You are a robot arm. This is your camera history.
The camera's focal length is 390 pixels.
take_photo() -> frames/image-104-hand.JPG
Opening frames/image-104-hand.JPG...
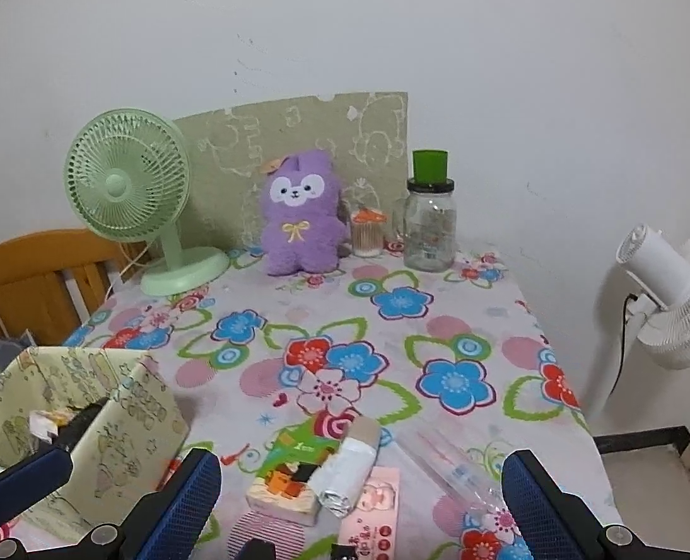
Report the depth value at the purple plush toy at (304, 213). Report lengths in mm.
609 mm.

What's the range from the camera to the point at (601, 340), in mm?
784 mm.

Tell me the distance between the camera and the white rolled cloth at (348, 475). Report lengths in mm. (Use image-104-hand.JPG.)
249 mm.

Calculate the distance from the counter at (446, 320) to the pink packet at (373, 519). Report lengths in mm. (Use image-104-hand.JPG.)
288 mm.

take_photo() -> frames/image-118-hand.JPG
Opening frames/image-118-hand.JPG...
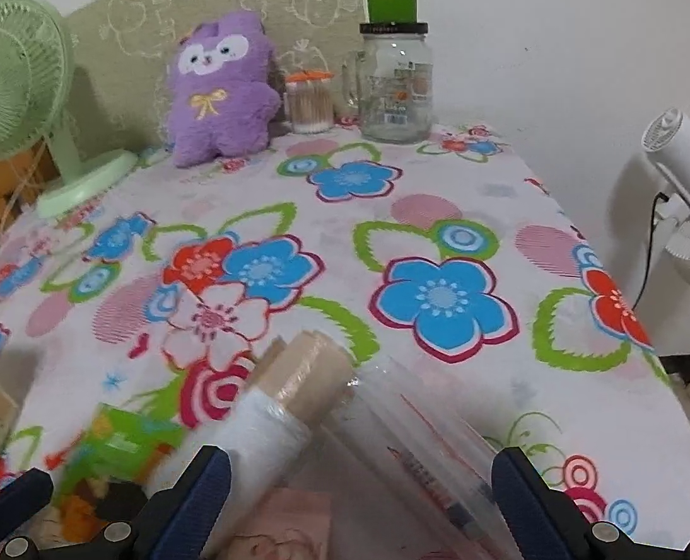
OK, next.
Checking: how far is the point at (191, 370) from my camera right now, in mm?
185 mm.

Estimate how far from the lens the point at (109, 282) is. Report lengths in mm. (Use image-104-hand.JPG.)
822 mm.

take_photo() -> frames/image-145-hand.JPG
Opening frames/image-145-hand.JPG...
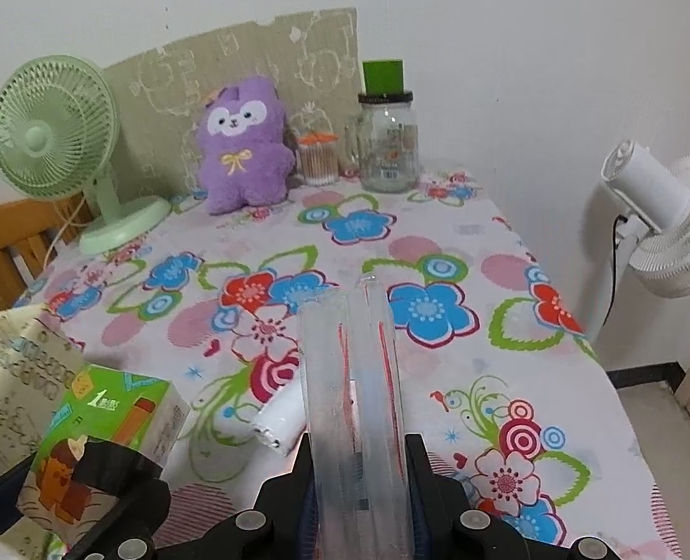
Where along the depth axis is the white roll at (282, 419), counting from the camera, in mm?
205 mm.

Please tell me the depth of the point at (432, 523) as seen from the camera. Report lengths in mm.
69 mm.

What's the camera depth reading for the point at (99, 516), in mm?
86 mm.

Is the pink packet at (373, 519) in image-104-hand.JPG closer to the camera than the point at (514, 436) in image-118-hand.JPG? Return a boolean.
False

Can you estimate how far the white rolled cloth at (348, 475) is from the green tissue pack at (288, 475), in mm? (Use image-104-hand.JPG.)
45 mm.

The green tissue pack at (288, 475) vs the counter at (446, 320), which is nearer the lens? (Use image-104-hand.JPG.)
The green tissue pack.

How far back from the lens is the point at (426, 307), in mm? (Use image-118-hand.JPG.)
206 mm.

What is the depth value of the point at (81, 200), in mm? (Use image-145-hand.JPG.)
634 mm.

